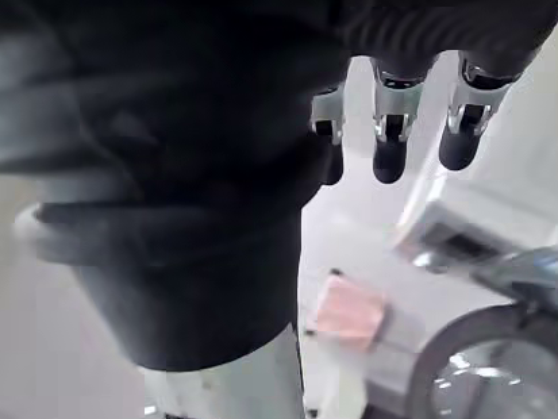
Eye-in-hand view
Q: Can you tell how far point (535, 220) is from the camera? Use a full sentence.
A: The distance between the lens and point (535, 220) is 406 mm.
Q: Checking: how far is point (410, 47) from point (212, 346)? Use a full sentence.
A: From point (410, 47) to point (212, 346) it is 60 mm.
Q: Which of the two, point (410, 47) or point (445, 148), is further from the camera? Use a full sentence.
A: Measured from the camera, the farther of point (410, 47) and point (445, 148) is point (445, 148).
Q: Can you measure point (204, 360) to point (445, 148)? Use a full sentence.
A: Taking depth into account, point (204, 360) and point (445, 148) are 146 mm apart.
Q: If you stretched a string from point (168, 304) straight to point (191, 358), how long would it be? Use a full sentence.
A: The distance from point (168, 304) to point (191, 358) is 13 mm.
